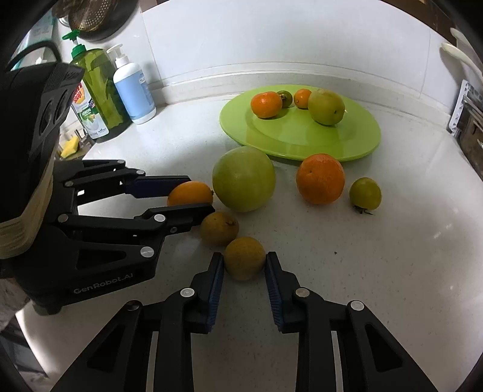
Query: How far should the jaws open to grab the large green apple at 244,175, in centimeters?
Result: ~4.7 centimeters
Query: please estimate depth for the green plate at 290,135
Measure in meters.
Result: ~0.209 meters
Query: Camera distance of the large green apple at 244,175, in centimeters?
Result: ~12.7 centimeters
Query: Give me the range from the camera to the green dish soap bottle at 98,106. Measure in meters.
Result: ~0.243 meters
